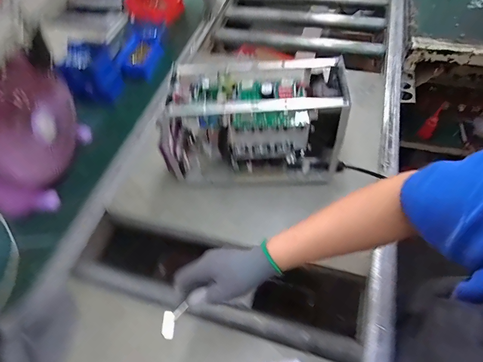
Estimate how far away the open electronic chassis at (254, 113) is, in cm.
65.9
